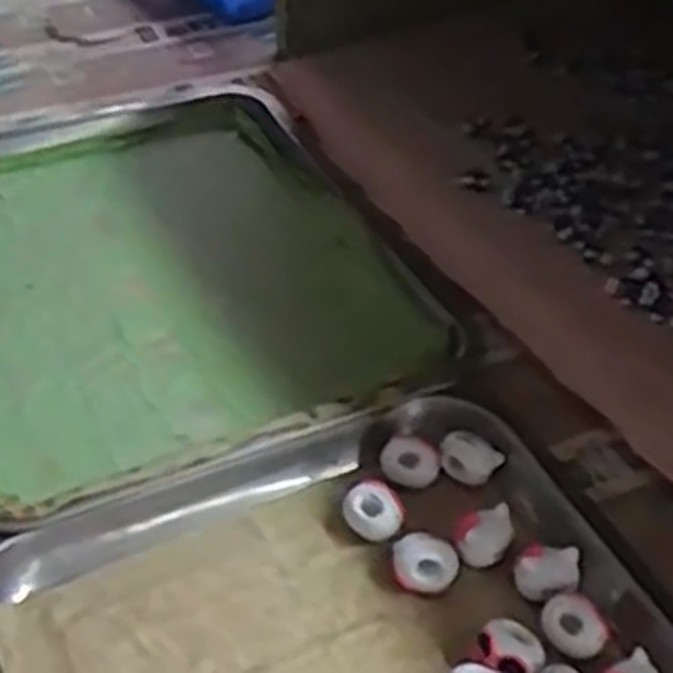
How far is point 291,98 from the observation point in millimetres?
725

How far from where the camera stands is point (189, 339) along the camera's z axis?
0.564 m

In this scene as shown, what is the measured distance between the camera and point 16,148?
695mm

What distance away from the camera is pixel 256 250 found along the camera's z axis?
2.005ft

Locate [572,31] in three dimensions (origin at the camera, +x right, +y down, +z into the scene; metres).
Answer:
(0.167, -0.216, 0.773)

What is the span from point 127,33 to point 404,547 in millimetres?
532

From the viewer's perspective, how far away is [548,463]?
50.0 cm

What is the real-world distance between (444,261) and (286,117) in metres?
0.175

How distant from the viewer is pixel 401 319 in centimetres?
55.9

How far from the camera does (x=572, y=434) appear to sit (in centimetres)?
51.8

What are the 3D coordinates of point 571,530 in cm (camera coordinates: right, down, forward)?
(9.9, 8.1, 47.1)

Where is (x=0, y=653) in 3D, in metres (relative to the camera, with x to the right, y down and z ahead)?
(-0.126, 0.119, 0.423)

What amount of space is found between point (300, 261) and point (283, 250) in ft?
0.044

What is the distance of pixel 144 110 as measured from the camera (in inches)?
28.95

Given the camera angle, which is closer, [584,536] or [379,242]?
[584,536]

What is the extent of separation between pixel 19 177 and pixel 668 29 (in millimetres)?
444

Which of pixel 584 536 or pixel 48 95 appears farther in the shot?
pixel 48 95

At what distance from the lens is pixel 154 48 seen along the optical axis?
0.812m

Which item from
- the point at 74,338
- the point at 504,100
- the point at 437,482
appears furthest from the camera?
the point at 504,100

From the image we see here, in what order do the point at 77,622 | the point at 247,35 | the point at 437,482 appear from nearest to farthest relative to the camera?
the point at 77,622, the point at 437,482, the point at 247,35

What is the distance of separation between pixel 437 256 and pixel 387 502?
18.2 cm

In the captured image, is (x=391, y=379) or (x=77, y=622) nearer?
(x=77, y=622)

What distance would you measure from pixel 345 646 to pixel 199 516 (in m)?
0.083
